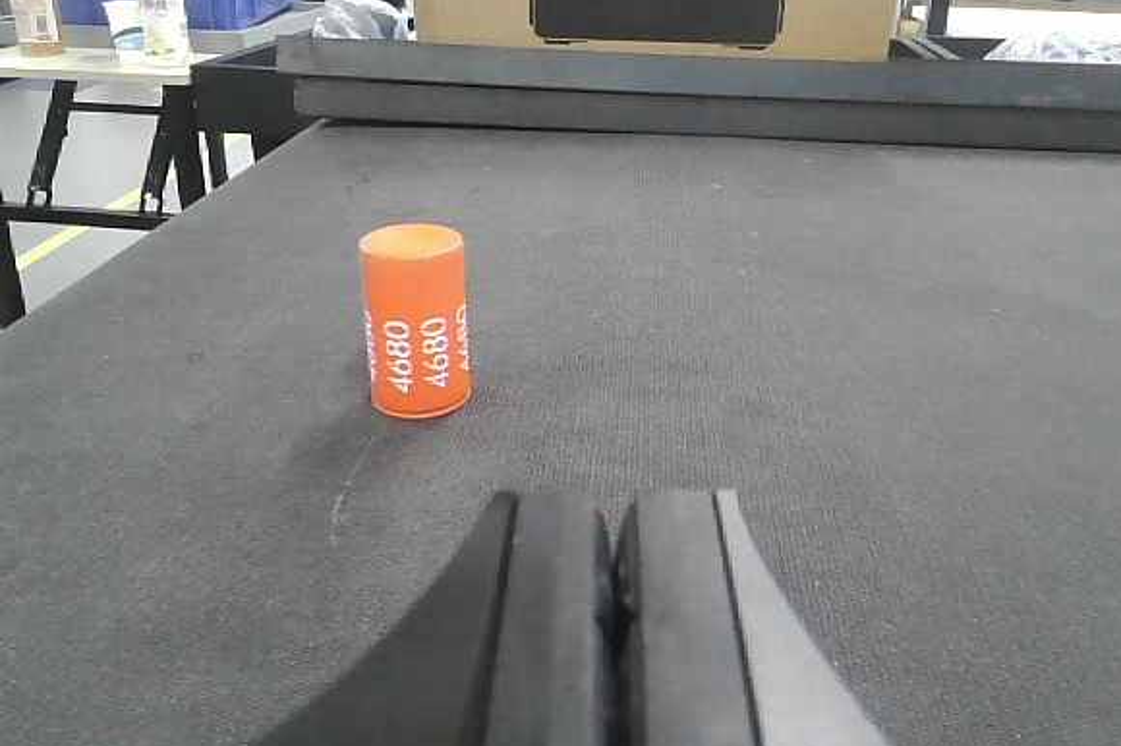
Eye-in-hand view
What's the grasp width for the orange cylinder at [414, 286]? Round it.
About 4 centimeters across.
